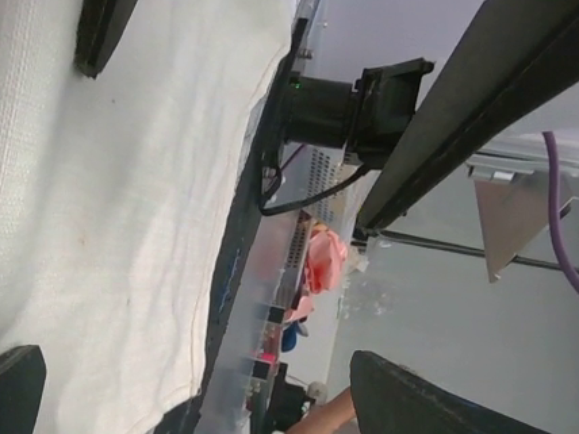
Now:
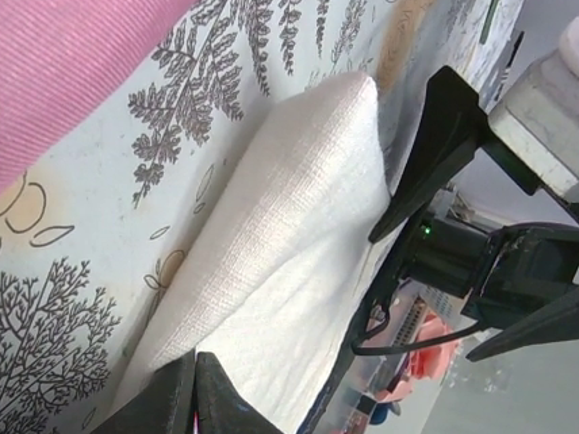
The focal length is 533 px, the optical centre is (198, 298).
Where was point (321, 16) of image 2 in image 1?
out of view
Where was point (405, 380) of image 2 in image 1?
[305, 295]
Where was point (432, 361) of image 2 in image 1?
[325, 274]
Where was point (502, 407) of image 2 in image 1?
[393, 326]
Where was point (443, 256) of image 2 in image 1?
[315, 107]
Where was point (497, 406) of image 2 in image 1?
[388, 326]
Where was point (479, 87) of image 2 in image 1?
out of view
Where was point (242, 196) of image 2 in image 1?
out of view
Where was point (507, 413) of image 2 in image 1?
[398, 329]
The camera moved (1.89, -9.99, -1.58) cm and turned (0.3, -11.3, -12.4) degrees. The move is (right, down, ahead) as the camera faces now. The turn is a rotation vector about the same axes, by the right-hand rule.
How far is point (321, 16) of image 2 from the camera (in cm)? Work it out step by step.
In image 1: out of view, so can't triangulate
Depth by eye: about 14.1 cm
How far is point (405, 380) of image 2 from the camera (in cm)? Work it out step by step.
In image 1: (305, 295)
Lens distortion: small
Corrected for the turn = (305, 295) rotated by (-0.3, 11.3, 12.4) degrees = (417, 334)
Parallax in y = 334 - 380 = -46 px
Pixels from centre = 334 - 298 = 36 px
Depth = (focal length * move down - pixels from centre * move ahead) / parallax = (533 * (-9.99) - 36 * (-1.58)) / (-46) = (-5324.67 - (-56.88)) / (-46) = -5267.79 / (-46) = 114.5 cm
